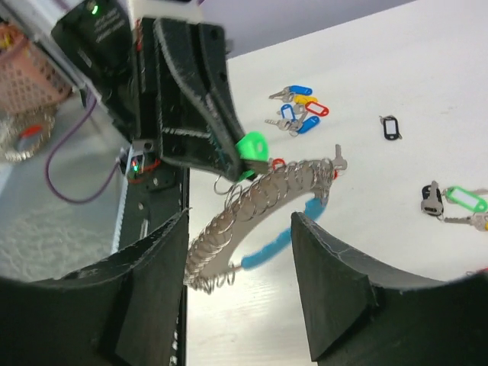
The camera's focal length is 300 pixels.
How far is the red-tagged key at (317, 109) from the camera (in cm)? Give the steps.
Actual span ≈ 4.6 cm
Edges: (306, 104), (328, 114)
Span in pixels = sqrt((328 - 306)^2 + (114 - 104)^2) = 24 px
Depth = focal length * actual span / span in pixels = 300 * 4.6 / 24 = 57.5 cm
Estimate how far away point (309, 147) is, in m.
0.512
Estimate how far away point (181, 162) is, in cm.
22.0
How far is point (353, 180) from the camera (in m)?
0.455
